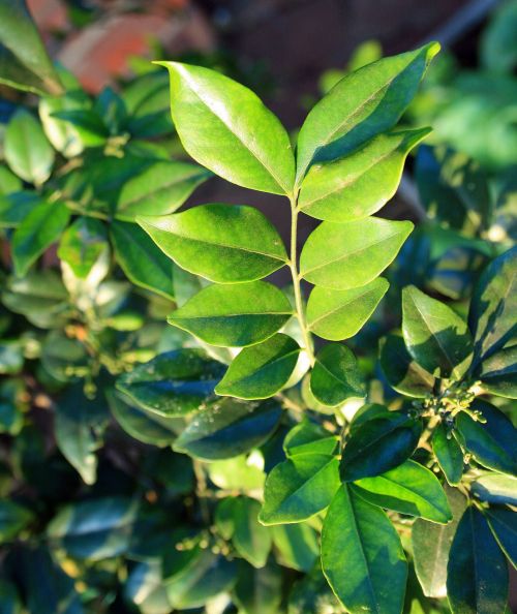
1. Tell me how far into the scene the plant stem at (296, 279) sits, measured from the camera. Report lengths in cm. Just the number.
25.4
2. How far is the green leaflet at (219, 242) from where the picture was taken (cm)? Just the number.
24.4
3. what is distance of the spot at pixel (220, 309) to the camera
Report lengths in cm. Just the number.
25.0
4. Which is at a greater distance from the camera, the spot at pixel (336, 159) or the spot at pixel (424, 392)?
spot at pixel (424, 392)
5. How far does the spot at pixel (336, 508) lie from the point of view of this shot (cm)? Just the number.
25.1
